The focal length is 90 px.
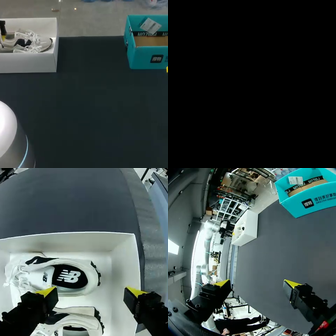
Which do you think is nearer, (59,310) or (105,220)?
(59,310)

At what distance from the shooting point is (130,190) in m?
0.326

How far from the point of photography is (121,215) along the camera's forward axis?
0.968 feet

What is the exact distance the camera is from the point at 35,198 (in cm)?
32.6

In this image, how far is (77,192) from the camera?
321mm

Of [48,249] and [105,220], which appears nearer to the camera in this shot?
[48,249]

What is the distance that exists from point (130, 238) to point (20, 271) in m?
0.245

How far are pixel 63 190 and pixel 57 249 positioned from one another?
26.9 cm

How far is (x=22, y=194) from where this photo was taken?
33.9 cm

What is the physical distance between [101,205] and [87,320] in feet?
1.176

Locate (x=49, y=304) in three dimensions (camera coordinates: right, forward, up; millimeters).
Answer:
(-37, 82, -55)

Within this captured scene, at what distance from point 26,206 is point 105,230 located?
0.348 m

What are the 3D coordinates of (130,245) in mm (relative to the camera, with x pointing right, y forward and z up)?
(78, 141, 11)

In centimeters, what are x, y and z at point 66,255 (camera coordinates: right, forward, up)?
(-5.0, 27.0, -1.2)

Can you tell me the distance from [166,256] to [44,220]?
483 mm

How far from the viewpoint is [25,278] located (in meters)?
0.179

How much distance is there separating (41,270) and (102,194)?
1.121ft

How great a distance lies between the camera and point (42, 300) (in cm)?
7.1

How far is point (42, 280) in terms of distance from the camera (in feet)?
0.581

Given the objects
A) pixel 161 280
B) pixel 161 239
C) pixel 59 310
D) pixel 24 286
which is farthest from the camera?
pixel 161 239

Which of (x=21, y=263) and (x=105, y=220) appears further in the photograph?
(x=105, y=220)

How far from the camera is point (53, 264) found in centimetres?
18.3

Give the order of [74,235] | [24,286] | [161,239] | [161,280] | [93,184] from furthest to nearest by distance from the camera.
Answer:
[93,184] > [161,239] > [161,280] > [24,286] > [74,235]
